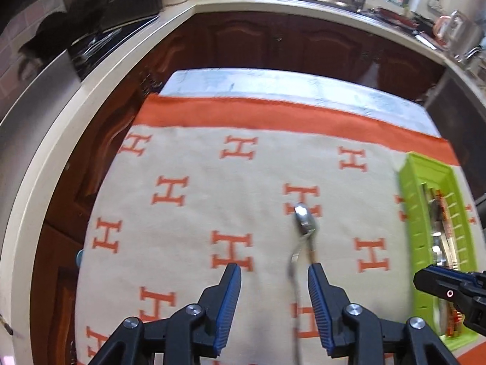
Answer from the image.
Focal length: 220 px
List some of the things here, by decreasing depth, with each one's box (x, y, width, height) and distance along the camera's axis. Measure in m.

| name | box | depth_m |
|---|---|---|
| green plastic basket | [399, 152, 78, 199] | 0.304 |
| metal spoon | [294, 203, 23, 60] | 0.249 |

